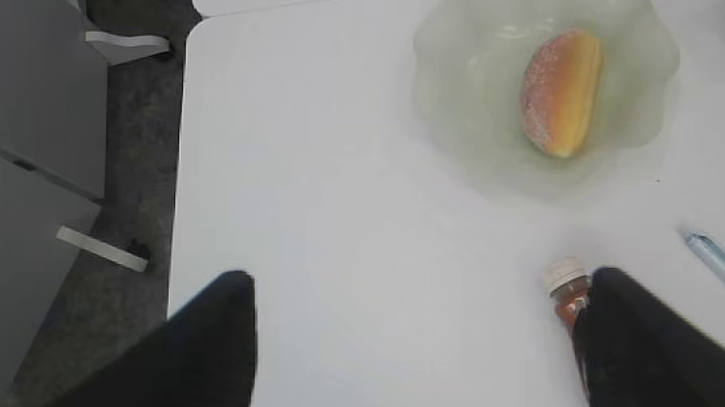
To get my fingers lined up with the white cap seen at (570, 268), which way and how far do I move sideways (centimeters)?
right 11.7 cm
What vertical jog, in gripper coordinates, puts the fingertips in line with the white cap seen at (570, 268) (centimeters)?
down 19.1 cm
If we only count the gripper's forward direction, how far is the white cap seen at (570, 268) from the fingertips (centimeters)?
approx. 32.5 cm
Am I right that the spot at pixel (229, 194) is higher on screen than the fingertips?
yep
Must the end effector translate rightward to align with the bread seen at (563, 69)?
yep
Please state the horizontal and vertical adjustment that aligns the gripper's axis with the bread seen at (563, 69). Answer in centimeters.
right 12.1 cm; down 6.1 cm
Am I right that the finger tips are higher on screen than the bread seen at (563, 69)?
nope
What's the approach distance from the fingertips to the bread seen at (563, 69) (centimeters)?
approx. 41.8 cm
